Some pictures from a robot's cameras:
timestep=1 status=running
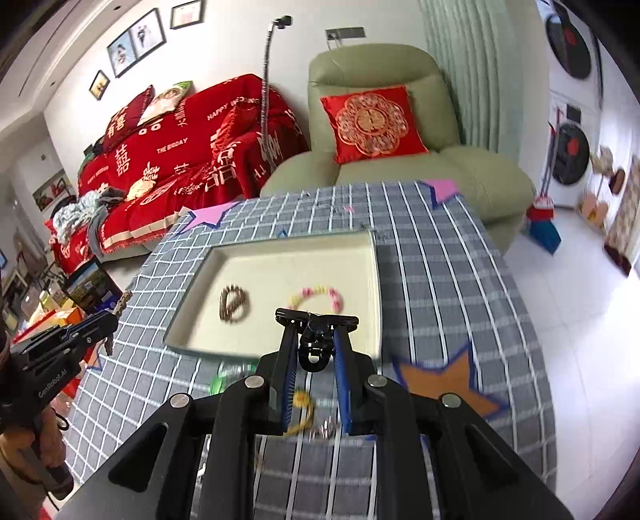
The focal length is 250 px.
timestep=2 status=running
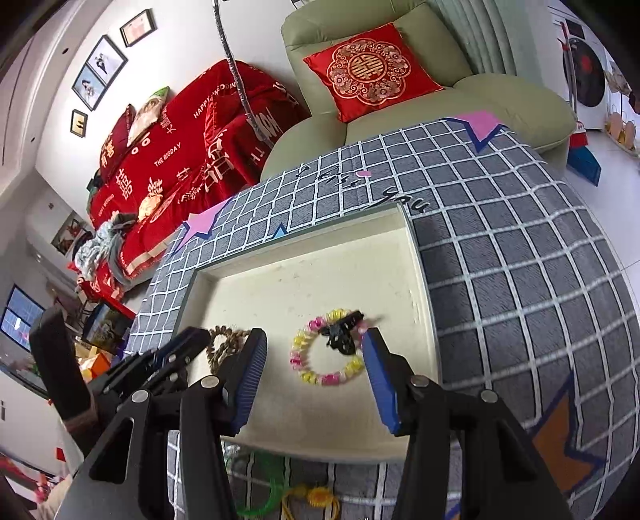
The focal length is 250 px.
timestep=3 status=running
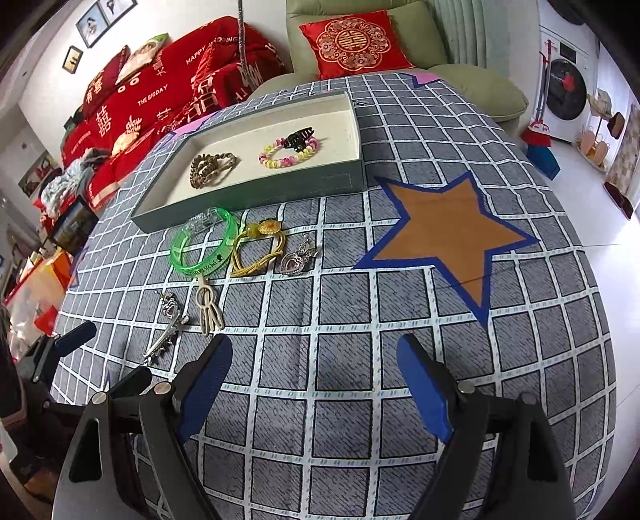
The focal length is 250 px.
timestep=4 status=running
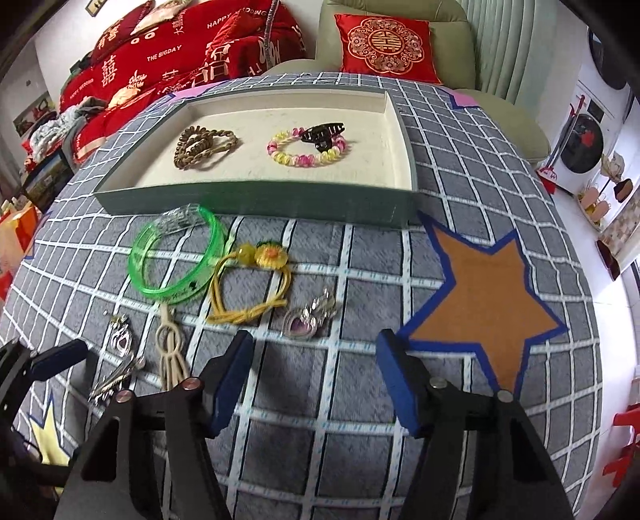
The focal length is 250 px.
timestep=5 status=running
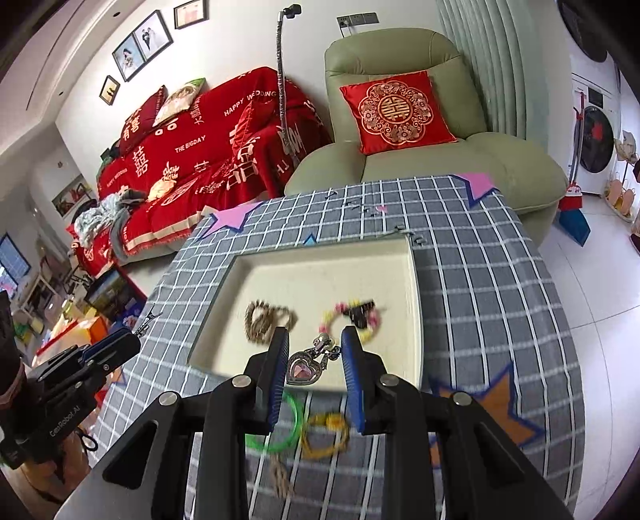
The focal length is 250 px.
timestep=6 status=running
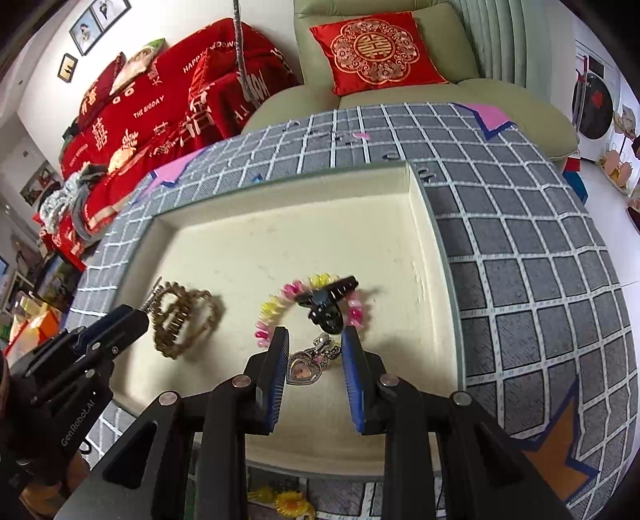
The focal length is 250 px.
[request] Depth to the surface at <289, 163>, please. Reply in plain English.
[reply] The scene depth at the surface at <289, 163> is 27.7 cm.
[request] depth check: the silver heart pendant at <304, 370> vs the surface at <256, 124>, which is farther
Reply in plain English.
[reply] Comparing the surface at <256, 124> and the silver heart pendant at <304, 370>, the more distant object is the surface at <256, 124>.
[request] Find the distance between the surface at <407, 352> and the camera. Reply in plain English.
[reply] The distance between the lens and the surface at <407, 352> is 13.4 cm.
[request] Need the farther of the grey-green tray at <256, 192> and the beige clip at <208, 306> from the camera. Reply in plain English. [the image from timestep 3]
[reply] Between the grey-green tray at <256, 192> and the beige clip at <208, 306>, the more distant from the lens is the grey-green tray.
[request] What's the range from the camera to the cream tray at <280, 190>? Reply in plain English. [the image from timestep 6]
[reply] Relative to the camera, the cream tray at <280, 190> sits at a depth of 21.2 cm.
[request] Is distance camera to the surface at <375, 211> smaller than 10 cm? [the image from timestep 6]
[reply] No
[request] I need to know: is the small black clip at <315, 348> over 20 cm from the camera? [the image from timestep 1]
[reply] No
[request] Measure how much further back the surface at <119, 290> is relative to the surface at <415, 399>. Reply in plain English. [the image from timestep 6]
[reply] Depth-wise, the surface at <119, 290> exceeds the surface at <415, 399> by 13.2 cm.
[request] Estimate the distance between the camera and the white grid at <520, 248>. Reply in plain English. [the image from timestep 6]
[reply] The distance from the camera to the white grid at <520, 248> is 14.5 cm.
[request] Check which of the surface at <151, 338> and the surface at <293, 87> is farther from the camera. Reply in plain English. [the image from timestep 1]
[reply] Comparing the surface at <293, 87> and the surface at <151, 338>, the more distant object is the surface at <293, 87>.
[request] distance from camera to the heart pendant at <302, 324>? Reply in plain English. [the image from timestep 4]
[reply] The heart pendant at <302, 324> has a depth from the camera of 12.8 cm.
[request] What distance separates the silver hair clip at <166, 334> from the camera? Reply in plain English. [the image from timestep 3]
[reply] Seen from the camera, the silver hair clip at <166, 334> lies at a depth of 17.9 cm.
